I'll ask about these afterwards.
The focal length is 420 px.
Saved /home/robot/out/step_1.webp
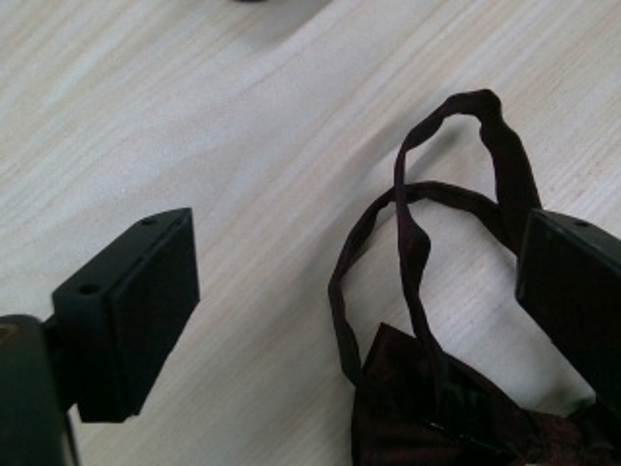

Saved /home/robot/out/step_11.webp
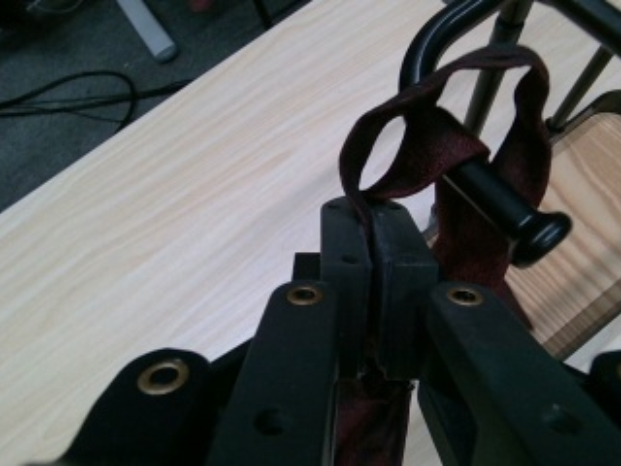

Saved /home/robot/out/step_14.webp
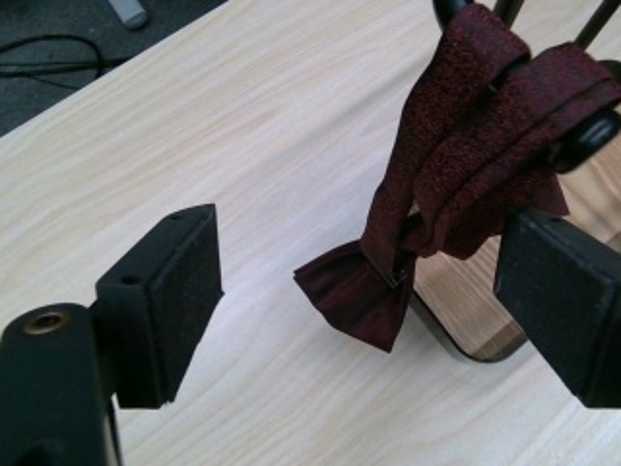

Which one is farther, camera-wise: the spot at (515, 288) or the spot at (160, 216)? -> the spot at (160, 216)
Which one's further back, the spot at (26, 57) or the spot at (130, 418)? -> the spot at (26, 57)
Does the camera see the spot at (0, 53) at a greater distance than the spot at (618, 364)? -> yes
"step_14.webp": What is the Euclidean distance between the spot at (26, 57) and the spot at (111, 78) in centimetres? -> 116.5 centimeters
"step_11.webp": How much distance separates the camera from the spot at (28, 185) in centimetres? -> 120.1 centimeters
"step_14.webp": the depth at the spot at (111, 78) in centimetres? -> 33.6 centimeters
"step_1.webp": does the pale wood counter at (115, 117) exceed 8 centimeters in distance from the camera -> yes
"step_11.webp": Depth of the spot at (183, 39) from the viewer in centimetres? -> 129.5 centimeters
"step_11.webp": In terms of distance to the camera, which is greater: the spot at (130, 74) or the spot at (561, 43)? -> the spot at (130, 74)
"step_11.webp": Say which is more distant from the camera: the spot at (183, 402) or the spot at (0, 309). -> the spot at (0, 309)
